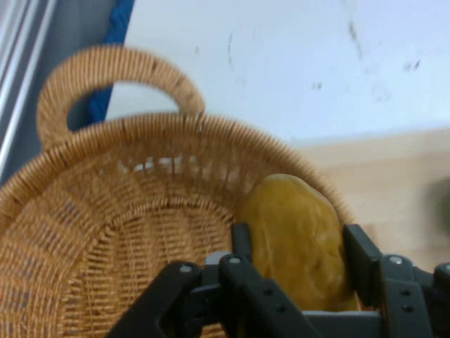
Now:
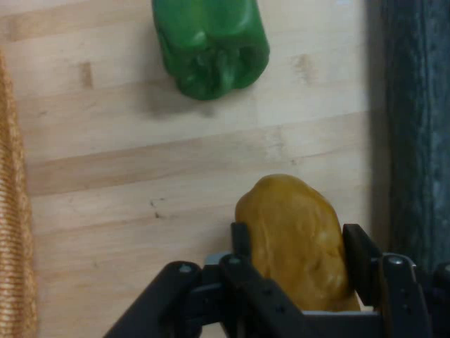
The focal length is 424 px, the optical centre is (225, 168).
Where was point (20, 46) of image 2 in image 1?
hidden
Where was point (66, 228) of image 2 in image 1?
out of view
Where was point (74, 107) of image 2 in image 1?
hidden
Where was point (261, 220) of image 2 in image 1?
moved
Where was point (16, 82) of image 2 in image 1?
hidden
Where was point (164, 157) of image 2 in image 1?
out of view
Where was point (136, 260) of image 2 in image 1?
out of view
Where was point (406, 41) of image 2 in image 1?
out of view
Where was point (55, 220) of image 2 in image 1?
out of view
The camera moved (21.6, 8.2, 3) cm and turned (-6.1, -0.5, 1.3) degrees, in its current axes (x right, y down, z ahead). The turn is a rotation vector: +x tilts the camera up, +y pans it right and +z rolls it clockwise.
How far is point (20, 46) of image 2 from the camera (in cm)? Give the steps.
Same point in image 1: hidden, so can't triangulate
Estimated depth ≈ 31.3 cm
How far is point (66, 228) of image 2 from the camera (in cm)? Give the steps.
Same point in image 1: out of view, so can't triangulate
Estimated depth ≈ 28.0 cm
